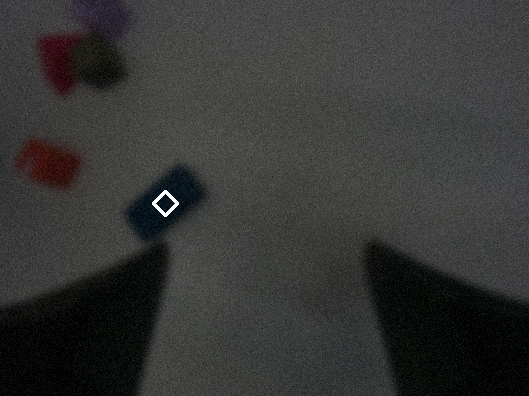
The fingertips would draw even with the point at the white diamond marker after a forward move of 2.7 inches.
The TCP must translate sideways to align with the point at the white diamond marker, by 3.0 inches to the left.
